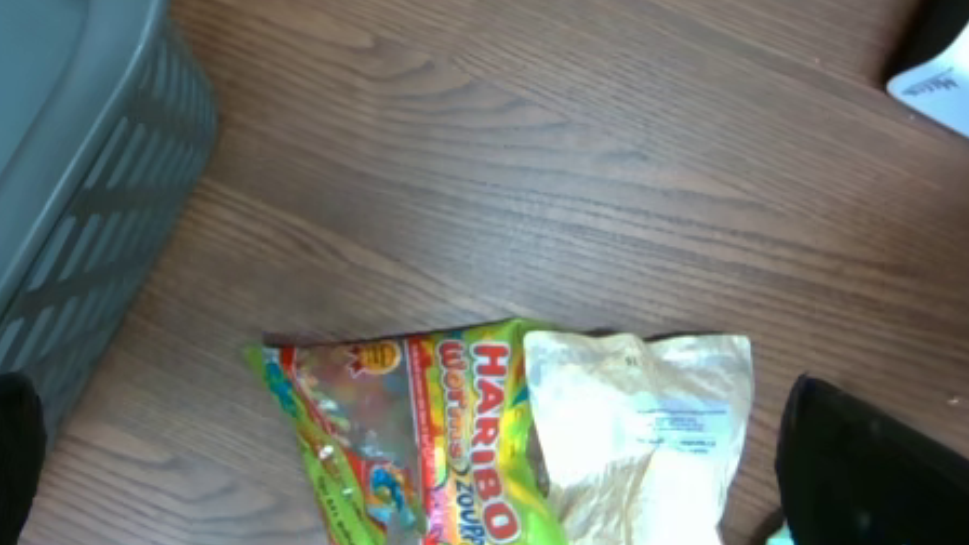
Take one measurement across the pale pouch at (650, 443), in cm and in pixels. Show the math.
Real span: about 11.1 cm
Opposite edges: (541, 443), (742, 443)
Apparent span = 742 - 541 = 201 px
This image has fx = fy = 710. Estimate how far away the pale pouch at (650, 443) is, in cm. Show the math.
Depth = focal length * real span / apparent span = 710 * 11.1 / 201 = 39.2 cm
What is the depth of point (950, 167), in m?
0.443
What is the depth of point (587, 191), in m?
0.438
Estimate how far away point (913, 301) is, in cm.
43.7
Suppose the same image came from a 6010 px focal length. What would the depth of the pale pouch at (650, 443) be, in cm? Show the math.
Depth = focal length * real span / apparent span = 6010 * 11.1 / 201 = 331.9 cm
